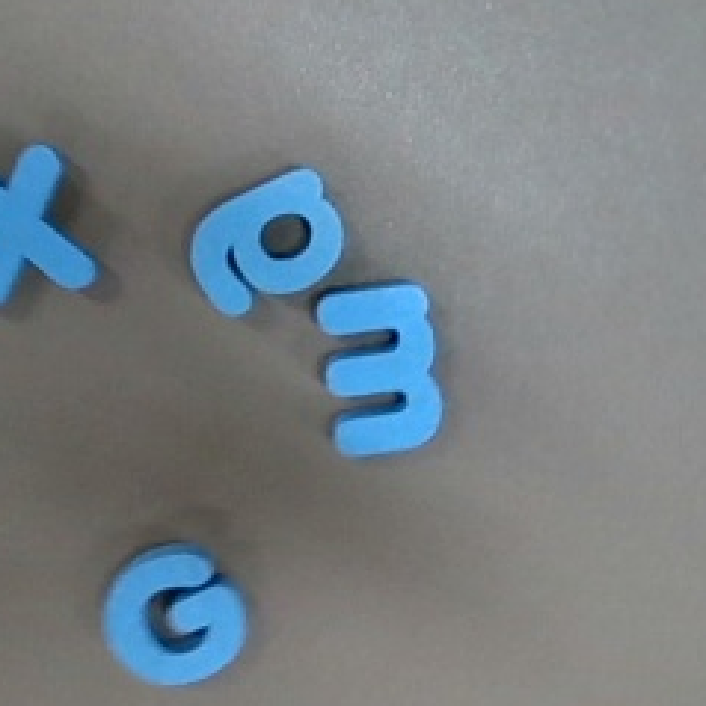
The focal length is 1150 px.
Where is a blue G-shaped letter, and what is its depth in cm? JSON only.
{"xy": [170, 618], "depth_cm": 26.5}
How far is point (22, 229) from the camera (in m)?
0.245
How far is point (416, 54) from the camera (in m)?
0.243
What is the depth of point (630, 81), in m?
0.242
